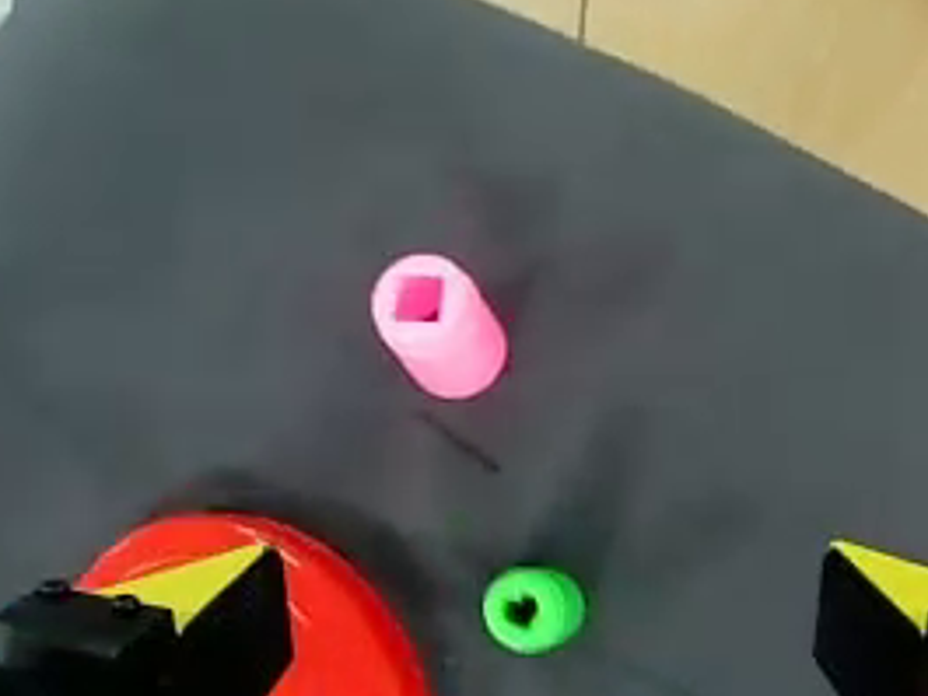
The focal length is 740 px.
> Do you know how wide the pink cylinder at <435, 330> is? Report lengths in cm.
Looks like 3.7 cm.
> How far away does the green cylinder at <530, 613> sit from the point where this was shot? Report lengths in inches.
The camera is 8.4 in from the green cylinder at <530, 613>.
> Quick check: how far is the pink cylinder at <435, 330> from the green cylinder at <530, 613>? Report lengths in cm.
approx 9.6 cm
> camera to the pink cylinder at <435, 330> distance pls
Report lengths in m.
Looks like 0.241 m.
